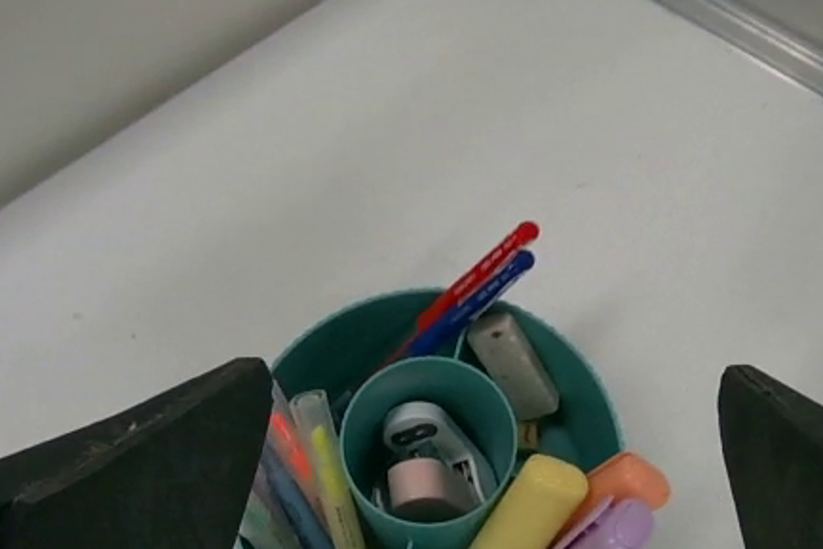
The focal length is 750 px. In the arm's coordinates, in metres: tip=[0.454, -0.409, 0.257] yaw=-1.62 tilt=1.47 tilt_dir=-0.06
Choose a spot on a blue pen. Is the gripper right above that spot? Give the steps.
Blue pen: pixel (468, 304)
Going straight down, the gripper lands at: (466, 547)
Error right in the picture ≈ -0.003 m
Error up in the picture ≈ 0.091 m
Picture right, in the arm's axes = (cos(yaw), sin(yaw)) = (cos(-1.62), sin(-1.62)) = (-0.049, -0.999)
Picture up, in the arm's axes = (-sin(yaw), cos(yaw)) = (0.999, -0.049)
Move = error right × picture right + error up × picture up = -0.003 × (-0.049, -0.999) + 0.091 × (0.999, -0.049) = (0.091, -0.001) m
Goal = tip + move = (0.454, -0.409) + (0.091, -0.001) = (0.545, -0.410) m
Length of the move = √(0.091² + (-0.001)²) = 0.091 m
Lined up (within 0.02 m)? 0.091 ≥ 0.02, so no
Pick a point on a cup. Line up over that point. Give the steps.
Cup: pixel (573, 363)
Going straight down, the gripper lands at: (466, 547)
Error right in the picture ≈ 0.042 m
Error up in the picture ≈ 0.080 m
Picture right, in the arm's axes = (cos(yaw), sin(yaw)) = (cos(-1.62), sin(-1.62)) = (-0.049, -0.999)
Picture up, in the arm's axes = (-sin(yaw), cos(yaw)) = (0.999, -0.049)
Move = error right × picture right + error up × picture up = 0.042 × (-0.049, -0.999) + 0.080 × (0.999, -0.049) = (0.078, -0.046) m
Goal = tip + move = (0.454, -0.409) + (0.078, -0.046) = (0.532, -0.455) m
Length of the move = √(0.078² + (-0.046)²) = 0.091 m
Lined up before moving (within 0.02 m)? 0.091 ≥ 0.02, so no
